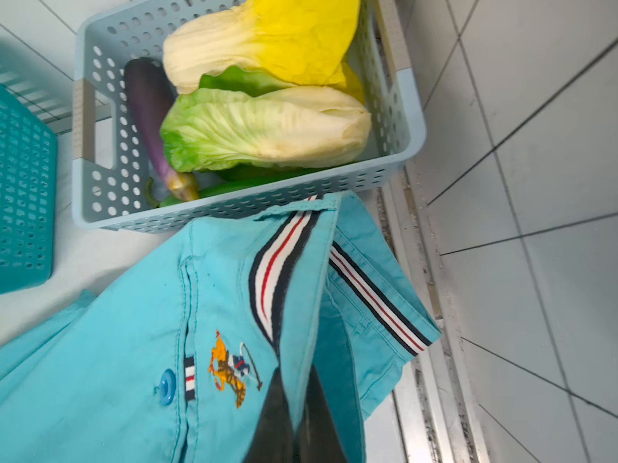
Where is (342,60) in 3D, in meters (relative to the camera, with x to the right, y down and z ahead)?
(0.027, -0.128, 0.210)

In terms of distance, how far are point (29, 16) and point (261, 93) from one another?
0.25 meters

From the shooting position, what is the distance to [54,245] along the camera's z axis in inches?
12.20

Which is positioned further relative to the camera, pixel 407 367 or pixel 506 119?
pixel 407 367

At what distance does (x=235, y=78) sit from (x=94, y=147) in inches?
5.82

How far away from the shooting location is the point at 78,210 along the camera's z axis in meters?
0.21

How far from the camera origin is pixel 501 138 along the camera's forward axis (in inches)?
6.85

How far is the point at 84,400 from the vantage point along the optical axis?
0.22 meters

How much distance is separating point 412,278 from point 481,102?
0.16 meters

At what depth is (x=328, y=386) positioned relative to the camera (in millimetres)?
136

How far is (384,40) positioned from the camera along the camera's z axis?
0.674ft

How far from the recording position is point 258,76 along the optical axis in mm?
222

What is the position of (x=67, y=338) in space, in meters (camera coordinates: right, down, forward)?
(-0.233, 0.097, 0.239)

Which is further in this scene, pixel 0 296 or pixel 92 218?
pixel 0 296

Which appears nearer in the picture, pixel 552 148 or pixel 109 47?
pixel 552 148

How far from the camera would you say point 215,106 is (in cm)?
20.3

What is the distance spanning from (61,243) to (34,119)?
14.4 cm

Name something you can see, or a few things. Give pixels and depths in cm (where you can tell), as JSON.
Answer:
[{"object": "blue button", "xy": [167, 386], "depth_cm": 19.9}, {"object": "embroidered emblem", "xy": [230, 368]}]
